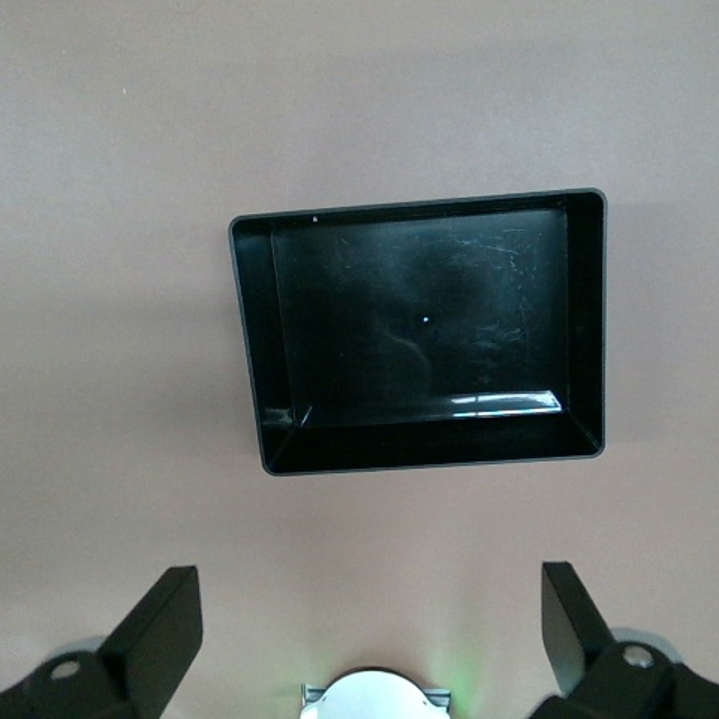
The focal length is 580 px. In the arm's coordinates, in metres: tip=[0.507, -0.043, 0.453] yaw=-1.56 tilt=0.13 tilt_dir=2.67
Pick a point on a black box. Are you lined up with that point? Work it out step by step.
Black box: at (586, 330)
Spot straight below the gripper: (421, 317)
Gap right in the picture ≈ 0.160 m
Gap up in the picture ≈ -0.006 m
Picture right, in the arm's axes = (cos(yaw), sin(yaw)) = (cos(-1.56), sin(-1.56)) = (0.011, -1.000)
Picture up, in the arm's axes = (-sin(yaw), cos(yaw)) = (1.000, 0.011)
Move = gap right * picture right + gap up * picture up = 0.160 * (0.011, -1.000) + (-0.006) * (1.000, 0.011) = (-0.004, -0.160) m
Target = tip + move = (0.507, -0.043) + (-0.004, -0.160) = (0.503, -0.203) m
Length of the move = sqrt((-0.004)^2 + (-0.160)^2) = 0.160 m
Lined up (within 0.02 m)? 0.160 >= 0.02, so no
